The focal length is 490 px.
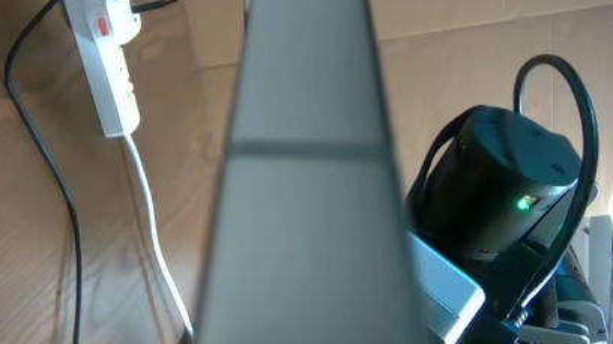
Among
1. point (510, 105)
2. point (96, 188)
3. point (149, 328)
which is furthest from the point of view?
point (510, 105)

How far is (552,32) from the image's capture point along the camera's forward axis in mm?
864

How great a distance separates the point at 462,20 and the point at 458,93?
0.434ft

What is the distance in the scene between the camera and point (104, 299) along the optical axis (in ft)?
1.622

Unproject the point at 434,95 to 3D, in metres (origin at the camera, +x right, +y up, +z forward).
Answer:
(0.237, 0.143, 0.913)

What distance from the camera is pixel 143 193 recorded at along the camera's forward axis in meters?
0.622

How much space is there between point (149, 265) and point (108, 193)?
0.130 metres

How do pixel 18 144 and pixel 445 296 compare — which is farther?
pixel 18 144

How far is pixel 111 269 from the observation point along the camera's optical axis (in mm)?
519

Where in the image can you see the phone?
(305, 190)

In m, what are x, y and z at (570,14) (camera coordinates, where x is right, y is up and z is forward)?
(0.456, 0.274, 0.852)

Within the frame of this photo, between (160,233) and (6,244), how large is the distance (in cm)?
30.1

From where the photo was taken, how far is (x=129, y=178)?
23.07 inches

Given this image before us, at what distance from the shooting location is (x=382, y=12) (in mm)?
864

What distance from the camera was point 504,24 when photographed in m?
0.863

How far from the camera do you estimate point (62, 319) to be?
1.385 feet

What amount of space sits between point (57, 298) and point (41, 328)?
31 millimetres

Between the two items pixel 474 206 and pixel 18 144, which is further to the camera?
pixel 18 144
